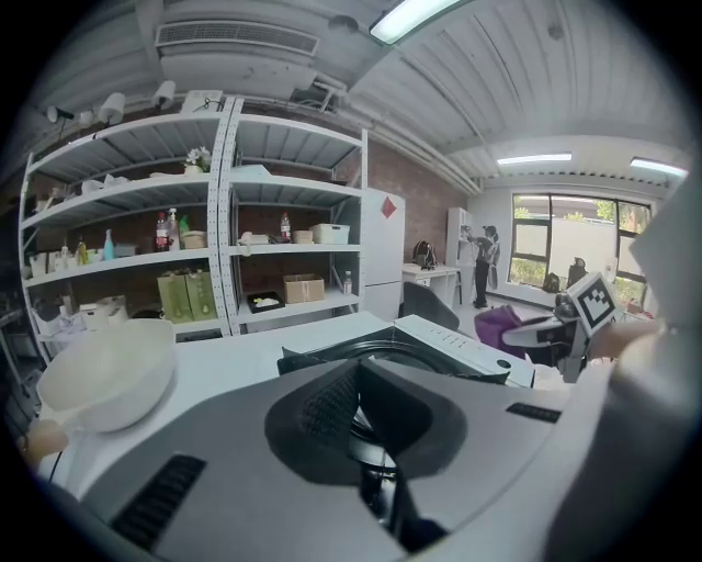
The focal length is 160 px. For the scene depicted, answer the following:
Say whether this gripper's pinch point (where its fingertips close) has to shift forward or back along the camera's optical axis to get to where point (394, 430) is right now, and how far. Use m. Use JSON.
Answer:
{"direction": "back", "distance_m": 0.040}

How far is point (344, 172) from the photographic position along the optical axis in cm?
180.2

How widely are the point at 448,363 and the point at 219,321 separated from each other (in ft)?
3.73

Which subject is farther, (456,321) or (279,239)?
(279,239)

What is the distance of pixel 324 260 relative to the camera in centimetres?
182.1

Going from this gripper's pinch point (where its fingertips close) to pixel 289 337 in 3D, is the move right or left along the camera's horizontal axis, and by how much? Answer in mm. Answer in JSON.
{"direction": "left", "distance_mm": 182}

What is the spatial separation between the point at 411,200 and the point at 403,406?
2936 millimetres

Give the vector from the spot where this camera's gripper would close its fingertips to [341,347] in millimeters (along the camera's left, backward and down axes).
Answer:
(27, -132, 47)

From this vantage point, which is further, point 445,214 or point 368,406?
point 445,214

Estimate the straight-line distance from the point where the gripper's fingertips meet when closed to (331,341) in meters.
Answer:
0.31

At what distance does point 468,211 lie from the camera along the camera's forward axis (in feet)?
12.37

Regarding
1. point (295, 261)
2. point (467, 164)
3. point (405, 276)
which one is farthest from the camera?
point (467, 164)

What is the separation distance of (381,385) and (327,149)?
166.2 cm

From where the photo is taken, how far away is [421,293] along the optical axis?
92.8 cm

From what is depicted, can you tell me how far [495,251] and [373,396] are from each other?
14.693 feet

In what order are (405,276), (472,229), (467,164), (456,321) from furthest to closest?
(472,229) → (467,164) → (405,276) → (456,321)

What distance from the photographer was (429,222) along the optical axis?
2828mm

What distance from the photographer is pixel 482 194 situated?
3413 millimetres

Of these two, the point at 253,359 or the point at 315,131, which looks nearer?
the point at 253,359

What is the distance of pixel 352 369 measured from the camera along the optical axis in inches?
3.90

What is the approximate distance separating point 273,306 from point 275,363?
82.0 cm

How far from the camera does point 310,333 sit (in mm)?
443

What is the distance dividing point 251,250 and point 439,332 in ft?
3.29

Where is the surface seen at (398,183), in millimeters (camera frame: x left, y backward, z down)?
(-678, -2285, -1489)

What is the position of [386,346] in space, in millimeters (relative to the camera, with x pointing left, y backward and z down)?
(-48, -236, 97)

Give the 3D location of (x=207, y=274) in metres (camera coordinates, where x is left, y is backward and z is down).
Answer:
(0.859, -0.790, -0.036)

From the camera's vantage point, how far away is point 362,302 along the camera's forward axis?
138.9 centimetres
